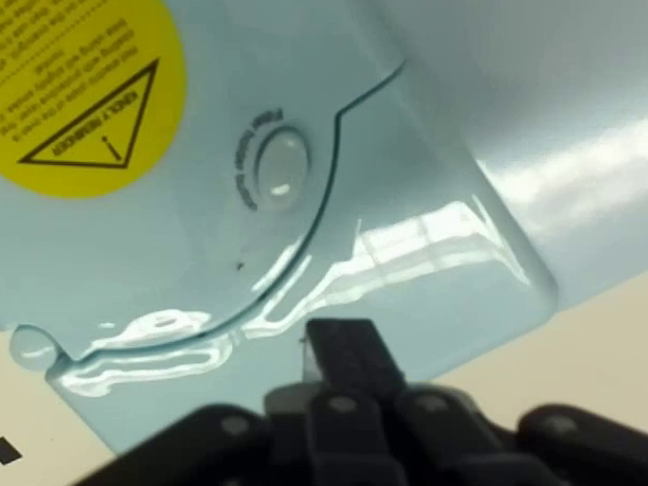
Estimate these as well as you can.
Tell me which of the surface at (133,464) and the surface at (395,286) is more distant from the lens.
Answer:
The surface at (395,286).
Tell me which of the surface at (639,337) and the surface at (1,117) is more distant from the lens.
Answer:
The surface at (639,337).
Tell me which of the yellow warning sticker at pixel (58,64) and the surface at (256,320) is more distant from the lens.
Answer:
The surface at (256,320).
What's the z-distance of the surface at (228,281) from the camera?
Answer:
About 0.209 meters.
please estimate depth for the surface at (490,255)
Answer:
About 0.207 meters.
